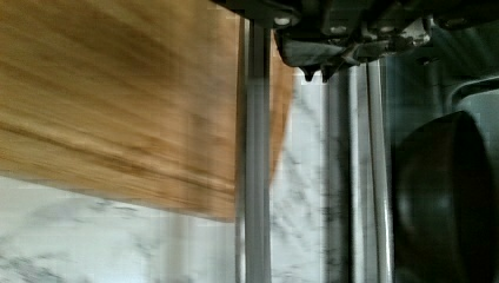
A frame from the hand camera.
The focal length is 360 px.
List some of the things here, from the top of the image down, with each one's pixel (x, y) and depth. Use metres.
wooden cutting board: [128, 100], 0.180 m
black pan: [444, 193], 0.280 m

